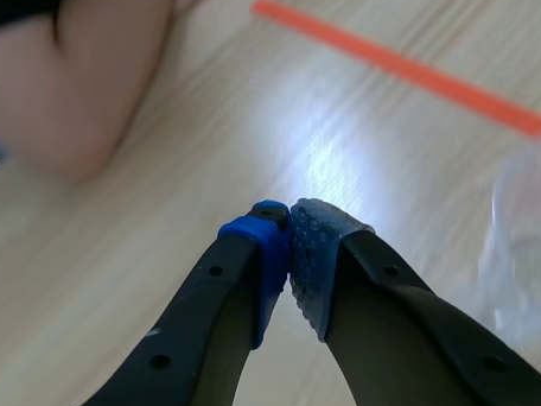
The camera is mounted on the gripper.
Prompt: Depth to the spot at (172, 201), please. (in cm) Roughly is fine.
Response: 34 cm.

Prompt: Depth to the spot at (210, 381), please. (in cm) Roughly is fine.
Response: 6 cm.

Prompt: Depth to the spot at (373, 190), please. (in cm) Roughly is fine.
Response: 32 cm.

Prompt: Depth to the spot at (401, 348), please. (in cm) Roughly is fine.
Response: 7 cm.

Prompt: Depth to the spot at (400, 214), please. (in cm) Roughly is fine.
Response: 30 cm.

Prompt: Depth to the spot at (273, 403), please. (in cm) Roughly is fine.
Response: 26 cm.

